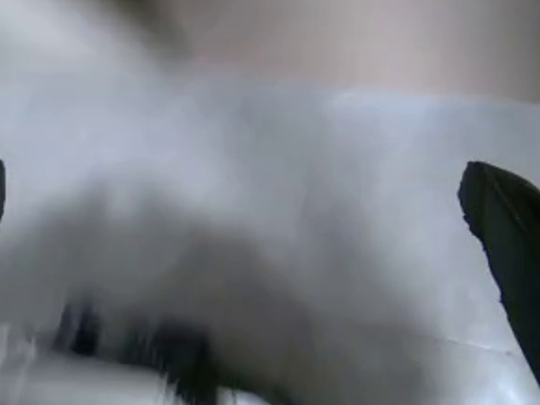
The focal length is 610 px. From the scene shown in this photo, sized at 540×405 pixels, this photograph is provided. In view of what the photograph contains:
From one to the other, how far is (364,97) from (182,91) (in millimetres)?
209

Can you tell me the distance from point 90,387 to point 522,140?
49.8 cm

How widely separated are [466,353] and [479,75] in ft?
0.980

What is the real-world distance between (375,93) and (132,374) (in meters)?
0.400

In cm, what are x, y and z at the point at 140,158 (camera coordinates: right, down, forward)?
(-15.8, -5.3, 72.5)

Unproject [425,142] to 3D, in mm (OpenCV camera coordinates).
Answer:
(166, -66, 686)

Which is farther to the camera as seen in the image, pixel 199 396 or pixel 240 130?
pixel 240 130

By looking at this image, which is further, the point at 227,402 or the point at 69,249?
the point at 69,249

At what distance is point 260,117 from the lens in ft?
2.320

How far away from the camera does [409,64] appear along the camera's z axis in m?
0.569

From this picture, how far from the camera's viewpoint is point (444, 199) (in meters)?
0.684

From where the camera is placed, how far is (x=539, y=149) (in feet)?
2.205

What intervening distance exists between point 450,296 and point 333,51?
29.8cm

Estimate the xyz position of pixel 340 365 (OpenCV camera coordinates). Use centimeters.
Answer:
(7.6, 18.2, 70.1)

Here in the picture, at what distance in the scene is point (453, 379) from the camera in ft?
2.251

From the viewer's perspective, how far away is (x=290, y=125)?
703 millimetres

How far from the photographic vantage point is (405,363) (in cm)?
69.2

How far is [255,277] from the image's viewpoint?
2.335 feet

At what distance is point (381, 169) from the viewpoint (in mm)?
692

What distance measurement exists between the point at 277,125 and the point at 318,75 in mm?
135
